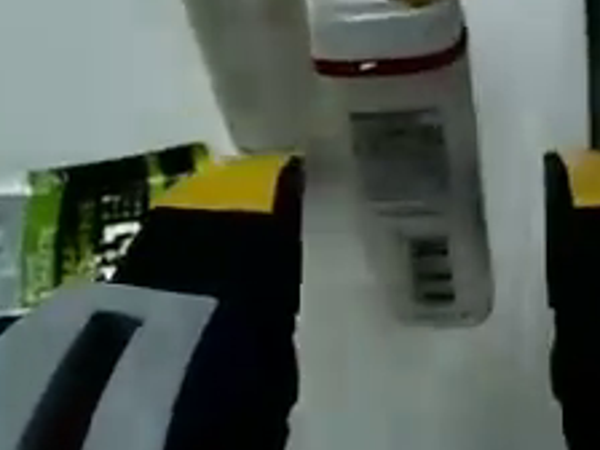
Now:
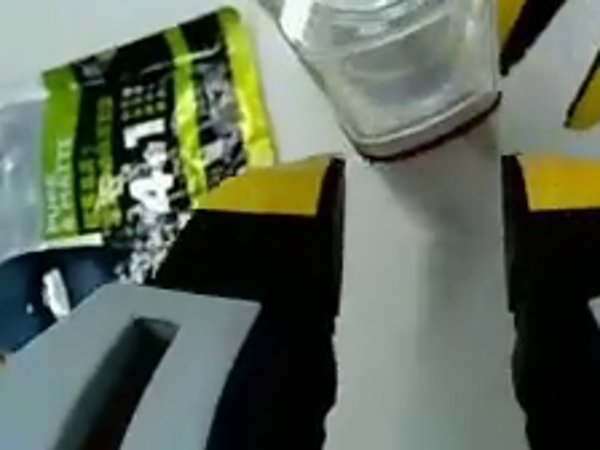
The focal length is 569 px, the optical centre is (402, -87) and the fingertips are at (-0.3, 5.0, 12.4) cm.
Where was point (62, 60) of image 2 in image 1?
[47, 164]
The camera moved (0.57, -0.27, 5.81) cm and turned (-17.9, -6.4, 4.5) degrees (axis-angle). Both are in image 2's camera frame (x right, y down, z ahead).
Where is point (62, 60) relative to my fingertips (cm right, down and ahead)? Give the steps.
Same point in image 1: (47, 164)
Lens distortion: too large to triangulate
Depth by eye ≈ 20.2 cm
Right of the camera ≈ -14.3 cm
Down from the camera ≈ 6.1 cm
From the fingertips = (right, down, depth) − fingertips = (-14.3, 6.1, 20.2) − (-0.3, 5.0, 12.4) = (-14.0, 1.1, 7.8) cm
If I closed now, would that point be between the fingertips? no
